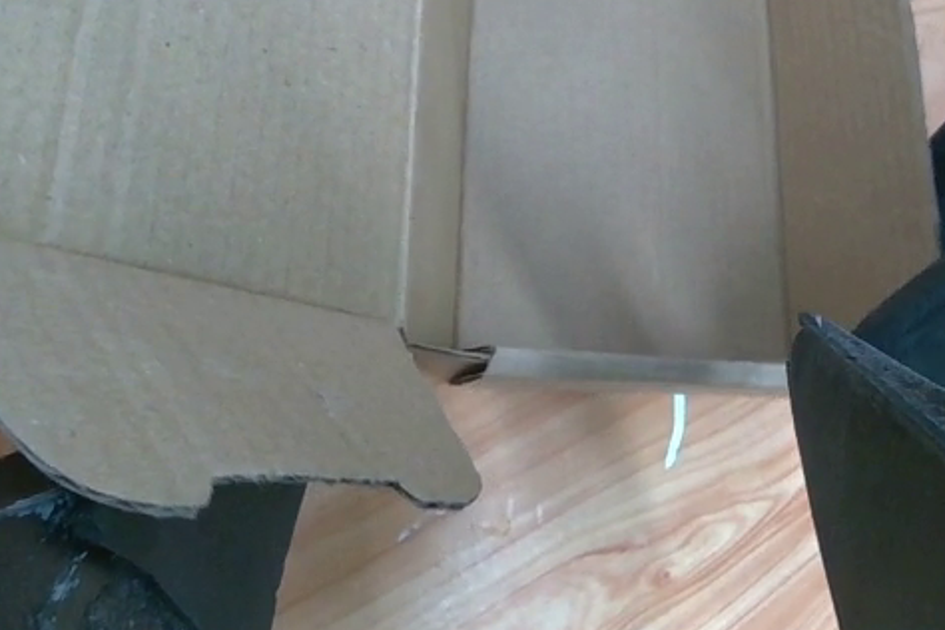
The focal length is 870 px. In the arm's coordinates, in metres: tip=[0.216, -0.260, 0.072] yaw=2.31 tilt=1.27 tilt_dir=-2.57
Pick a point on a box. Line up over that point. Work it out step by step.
Box: pixel (449, 14)
Spot straight below the gripper: (455, 375)
Offset right in the image ≈ -0.005 m
Offset up in the image ≈ 0.092 m
Image right, in the arm's axes = (cos(yaw), sin(yaw)) = (cos(2.31), sin(2.31)) = (-0.674, 0.739)
Image up, in the arm's axes = (-sin(yaw), cos(yaw)) = (-0.739, -0.674)
Move = offset right × image right + offset up × image up = -0.005 × (-0.674, 0.739) + 0.092 × (-0.739, -0.674) = (-0.065, -0.066) m
Goal = tip + move = (0.216, -0.260) + (-0.065, -0.066) = (0.151, -0.326) m
Length of the move = √((-0.065)² + (-0.066)²) = 0.093 m
Already lined up (within 0.02 m)? 0.093 ≥ 0.02, so no
